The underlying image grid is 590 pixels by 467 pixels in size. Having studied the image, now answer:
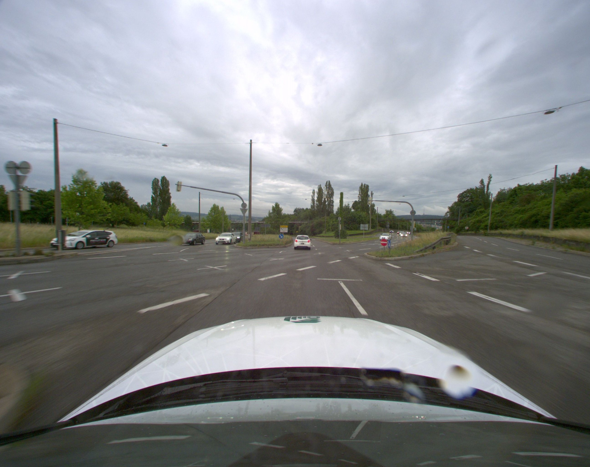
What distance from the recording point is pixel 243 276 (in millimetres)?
7907

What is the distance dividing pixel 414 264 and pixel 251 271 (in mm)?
8258

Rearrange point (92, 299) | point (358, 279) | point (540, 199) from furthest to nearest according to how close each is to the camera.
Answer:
point (540, 199), point (358, 279), point (92, 299)

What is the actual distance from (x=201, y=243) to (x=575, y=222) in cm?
5217

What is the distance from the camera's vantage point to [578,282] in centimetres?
669

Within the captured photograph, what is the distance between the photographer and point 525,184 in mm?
78540

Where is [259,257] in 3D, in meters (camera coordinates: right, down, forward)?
(-2.63, 1.62, 14.54)

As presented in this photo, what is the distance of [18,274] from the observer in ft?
23.2

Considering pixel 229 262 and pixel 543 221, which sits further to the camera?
pixel 543 221

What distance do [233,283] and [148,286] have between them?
227cm

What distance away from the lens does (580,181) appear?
62.2m

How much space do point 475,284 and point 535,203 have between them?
67.0m

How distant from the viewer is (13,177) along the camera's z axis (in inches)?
398

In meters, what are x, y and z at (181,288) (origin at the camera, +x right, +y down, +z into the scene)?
(-3.25, 1.52, 6.09)

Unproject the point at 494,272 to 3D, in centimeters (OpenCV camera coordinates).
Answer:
(760, 155, 860)

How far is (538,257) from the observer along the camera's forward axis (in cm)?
1339

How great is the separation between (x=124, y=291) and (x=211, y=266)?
15.1 ft

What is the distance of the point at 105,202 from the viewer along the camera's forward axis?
2793cm

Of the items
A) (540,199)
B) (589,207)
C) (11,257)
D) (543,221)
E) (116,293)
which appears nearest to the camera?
(116,293)

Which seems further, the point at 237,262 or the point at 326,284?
the point at 237,262

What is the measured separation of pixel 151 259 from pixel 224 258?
3.67 m

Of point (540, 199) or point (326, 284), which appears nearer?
point (326, 284)

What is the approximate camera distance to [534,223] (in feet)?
145
